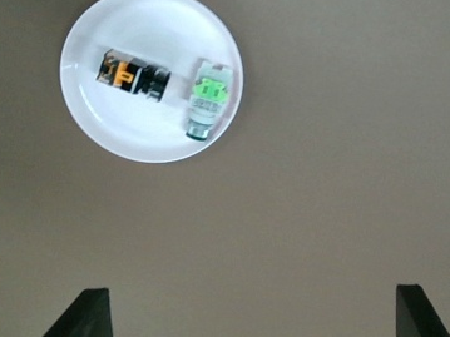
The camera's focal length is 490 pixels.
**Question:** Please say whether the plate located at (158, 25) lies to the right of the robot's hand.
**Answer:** no

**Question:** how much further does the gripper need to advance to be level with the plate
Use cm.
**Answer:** 34.8

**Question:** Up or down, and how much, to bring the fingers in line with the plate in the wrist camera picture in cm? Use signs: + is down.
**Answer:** -11.5

